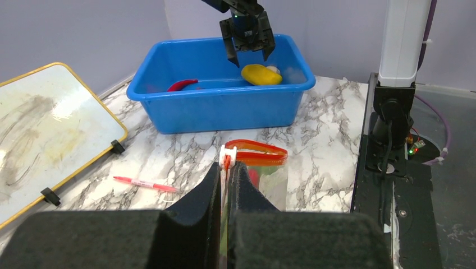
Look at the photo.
Can the hand, opened 0.9 m, get around the blue bin @ (233, 105)?
A) No
B) Yes
B
Depth check: which is nearer the camera, the red chili @ (179, 85) or the blue bin @ (233, 105)?
A) the red chili
B) the blue bin
B
